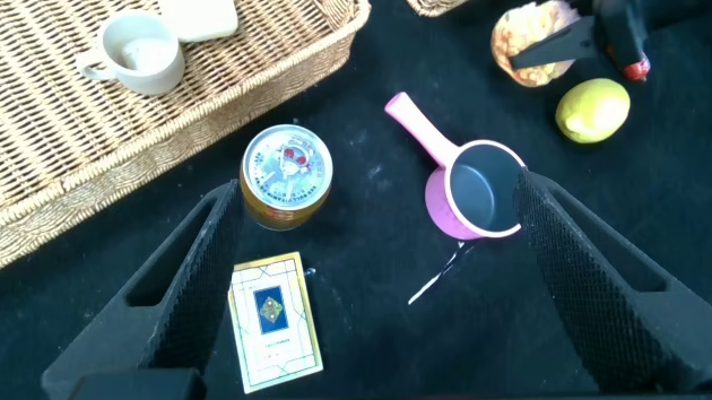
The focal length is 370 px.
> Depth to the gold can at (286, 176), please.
Around 243 millimetres
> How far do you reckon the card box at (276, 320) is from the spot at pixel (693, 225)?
Around 504 millimetres
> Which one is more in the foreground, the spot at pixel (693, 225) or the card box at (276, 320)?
The card box at (276, 320)
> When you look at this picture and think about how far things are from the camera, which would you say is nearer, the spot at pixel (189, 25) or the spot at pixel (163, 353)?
The spot at pixel (163, 353)
